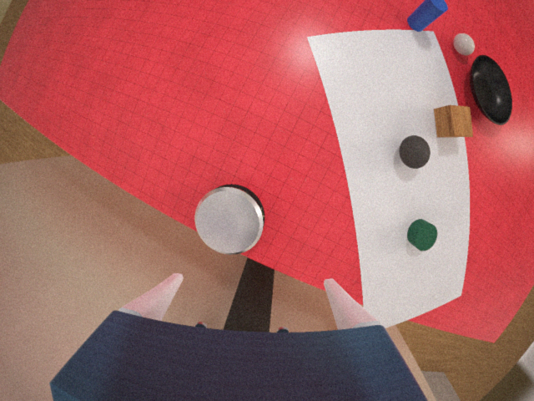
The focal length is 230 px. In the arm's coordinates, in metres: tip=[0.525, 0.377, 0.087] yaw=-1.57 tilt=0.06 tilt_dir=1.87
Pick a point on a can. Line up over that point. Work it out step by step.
Can: pixel (230, 219)
Where the gripper would land: (267, 218)
Offset right in the image ~ -0.041 m
Offset up in the image ~ 0.008 m
Image right, in the arm's axes = (cos(yaw), sin(yaw)) = (cos(-1.57), sin(-1.57)) = (0.001, -1.000)
Image up, in the arm's axes = (-sin(yaw), cos(yaw)) = (1.000, 0.001)
Move = offset right * image right + offset up * image up = -0.041 * (0.001, -1.000) + 0.008 * (1.000, 0.001) = (0.008, 0.041) m
New position = tip + move = (0.525, 0.377) + (0.008, 0.041) = (0.533, 0.418) m
Distance to move = sqrt(0.008**2 + 0.041**2) = 0.042 m
Lined up before moving (within 0.02 m)? 0.042 >= 0.02, so no
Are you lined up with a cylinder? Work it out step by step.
Cylinder: pixel (422, 235)
Where the gripper would land: (267, 218)
Offset right in the image ~ 0.216 m
Offset up in the image ~ -0.011 m
Image right, in the arm's axes = (cos(yaw), sin(yaw)) = (cos(-1.57), sin(-1.57)) = (0.001, -1.000)
Image up, in the arm's axes = (-sin(yaw), cos(yaw)) = (1.000, 0.001)
Move = offset right * image right + offset up * image up = 0.216 * (0.001, -1.000) + (-0.011) * (1.000, 0.001) = (-0.011, -0.216) m
New position = tip + move = (0.525, 0.377) + (-0.011, -0.216) = (0.514, 0.161) m
Distance to move = sqrt((-0.011)**2 + (-0.216)**2) = 0.216 m
Lined up (within 0.02 m)? 0.216 >= 0.02, so no
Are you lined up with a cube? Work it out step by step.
Cube: pixel (453, 121)
Where the gripper would land: (267, 218)
Offset right in the image ~ 0.239 m
Offset up in the image ~ 0.146 m
Image right, in the arm's axes = (cos(yaw), sin(yaw)) = (cos(-1.57), sin(-1.57)) = (0.001, -1.000)
Image up, in the arm's axes = (-sin(yaw), cos(yaw)) = (1.000, 0.001)
Move = offset right * image right + offset up * image up = 0.239 * (0.001, -1.000) + 0.146 * (1.000, 0.001) = (0.146, -0.239) m
New position = tip + move = (0.525, 0.377) + (0.146, -0.239) = (0.671, 0.138) m
Distance to move = sqrt(0.146**2 + (-0.239)**2) = 0.280 m
Lined up (within 0.02 m)? 0.280 >= 0.02, so no
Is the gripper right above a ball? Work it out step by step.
Ball: pixel (415, 151)
Where the gripper would land: (267, 218)
Offset right in the image ~ 0.176 m
Offset up in the image ~ 0.099 m
Image right, in the arm's axes = (cos(yaw), sin(yaw)) = (cos(-1.57), sin(-1.57)) = (0.001, -1.000)
Image up, in the arm's axes = (-sin(yaw), cos(yaw)) = (1.000, 0.001)
Move = offset right * image right + offset up * image up = 0.176 * (0.001, -1.000) + 0.099 * (1.000, 0.001) = (0.099, -0.176) m
New position = tip + move = (0.525, 0.377) + (0.099, -0.176) = (0.624, 0.201) m
Distance to move = sqrt(0.099**2 + (-0.176)**2) = 0.202 m
Lined up (within 0.02 m)? 0.202 >= 0.02, so no
